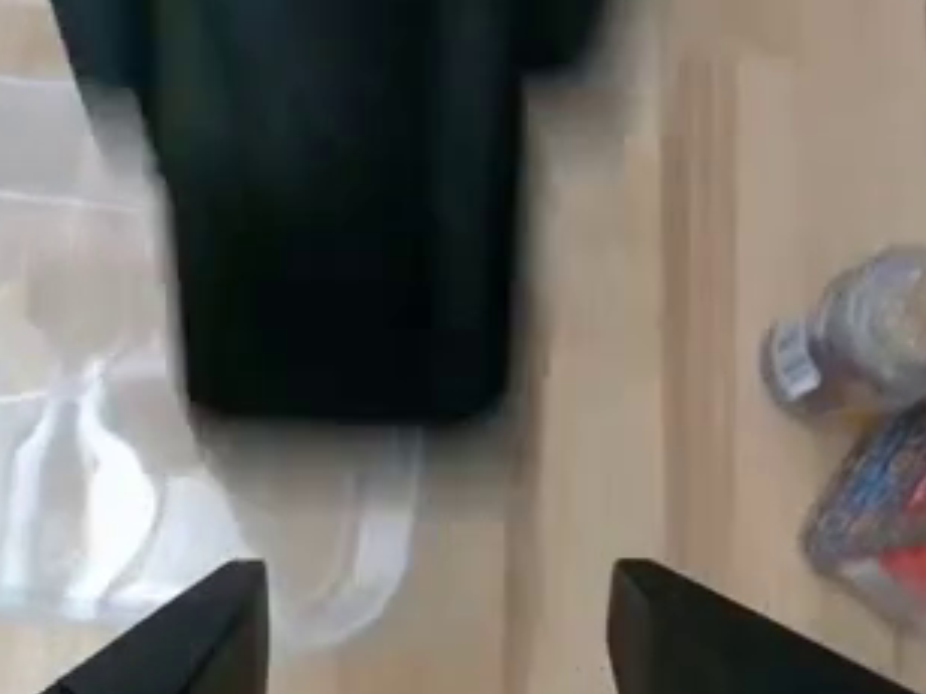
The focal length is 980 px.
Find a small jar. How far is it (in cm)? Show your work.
Position in the image: (888, 342)
Endpoints: (845, 277), (908, 404)
Apparent size = sqrt((908 - 845)^2 + (404 - 277)^2) = 142 px
Actual size ≈ 3.8 cm
Distance = focal length * actual size / apparent size = 980 * 3.8 / 142 = 26.2 cm
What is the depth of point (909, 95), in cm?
32.9
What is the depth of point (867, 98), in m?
0.328
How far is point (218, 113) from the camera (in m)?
0.075
